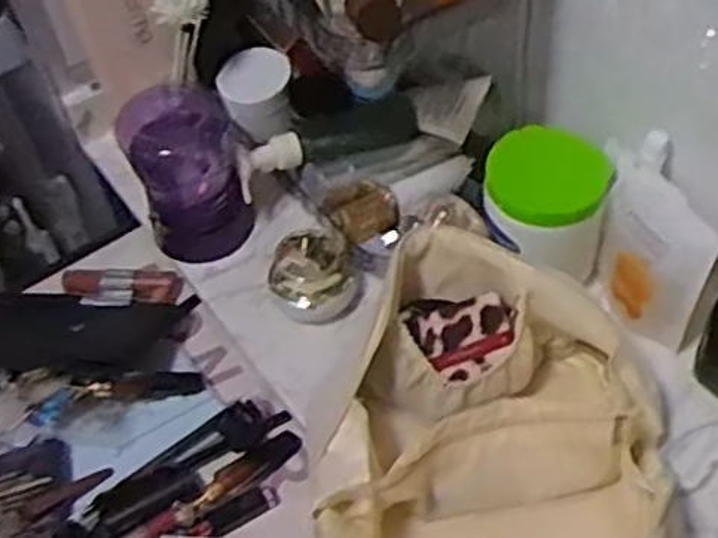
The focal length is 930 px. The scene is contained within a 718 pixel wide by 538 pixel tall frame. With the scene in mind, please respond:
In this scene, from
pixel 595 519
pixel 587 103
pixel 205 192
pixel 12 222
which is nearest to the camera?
pixel 595 519

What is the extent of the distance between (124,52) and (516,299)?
1.321 feet

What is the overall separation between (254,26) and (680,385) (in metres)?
0.475

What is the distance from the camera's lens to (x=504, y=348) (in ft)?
2.205

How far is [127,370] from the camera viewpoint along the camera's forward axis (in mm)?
746

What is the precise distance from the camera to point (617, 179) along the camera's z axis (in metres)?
0.671

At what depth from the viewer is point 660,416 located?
2.164ft

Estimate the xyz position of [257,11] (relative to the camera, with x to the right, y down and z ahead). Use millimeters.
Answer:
(-91, -231, 839)

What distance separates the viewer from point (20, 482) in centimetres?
70.3

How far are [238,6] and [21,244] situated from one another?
97.8 centimetres

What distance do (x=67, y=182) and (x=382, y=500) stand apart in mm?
1145

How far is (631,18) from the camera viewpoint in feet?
2.030

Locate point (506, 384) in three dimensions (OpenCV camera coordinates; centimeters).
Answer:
(10.4, 8.1, 65.8)

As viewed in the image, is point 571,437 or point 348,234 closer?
point 571,437

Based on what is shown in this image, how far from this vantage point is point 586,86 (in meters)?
0.698

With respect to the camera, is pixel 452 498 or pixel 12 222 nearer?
pixel 452 498

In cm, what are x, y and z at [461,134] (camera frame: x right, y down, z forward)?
(8.2, -10.7, 74.2)

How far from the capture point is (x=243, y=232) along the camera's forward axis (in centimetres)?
80.4

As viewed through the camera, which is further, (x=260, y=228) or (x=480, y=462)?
(x=260, y=228)

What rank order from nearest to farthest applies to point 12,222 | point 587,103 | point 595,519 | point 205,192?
point 595,519
point 587,103
point 205,192
point 12,222

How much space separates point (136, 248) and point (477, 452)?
0.370m

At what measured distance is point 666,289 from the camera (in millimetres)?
677

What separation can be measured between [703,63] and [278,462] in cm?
41.2
